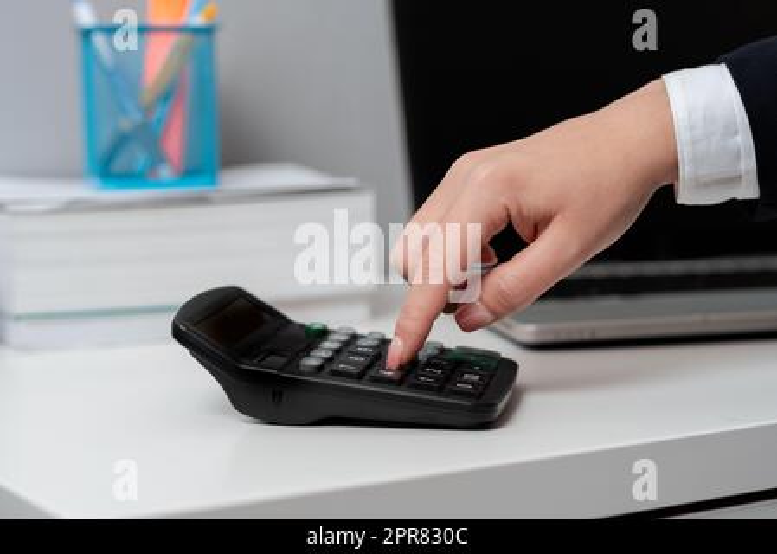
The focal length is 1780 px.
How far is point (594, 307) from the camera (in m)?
1.07
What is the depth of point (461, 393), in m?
0.88
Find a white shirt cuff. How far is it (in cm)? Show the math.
Location: (712, 137)
Opposite edges: (698, 68), (724, 201)
Size in pixels = √((724 − 698)² + (201 − 68)²) = 136 px
Actual size ≈ 6.9 cm
Depth = focal length × actual size / size in pixels = 1780 × 6.9 / 136 = 90.3 cm
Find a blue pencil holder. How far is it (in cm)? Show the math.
Location: (151, 109)
Opposite edges: (142, 26), (158, 187)
Size in pixels = √((158 − 142)² + (187 − 26)²) = 162 px
Actual size ≈ 10.3 cm
Depth = focal length × actual size / size in pixels = 1780 × 10.3 / 162 = 113.2 cm
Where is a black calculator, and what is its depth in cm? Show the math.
Location: (336, 371)
Opposite edges: (173, 336), (506, 405)
Size in pixels = √((506 − 173)² + (405 − 336)²) = 340 px
Actual size ≈ 16.9 cm
Depth = focal length × actual size / size in pixels = 1780 × 16.9 / 340 = 88.5 cm
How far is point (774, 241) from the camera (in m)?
1.17
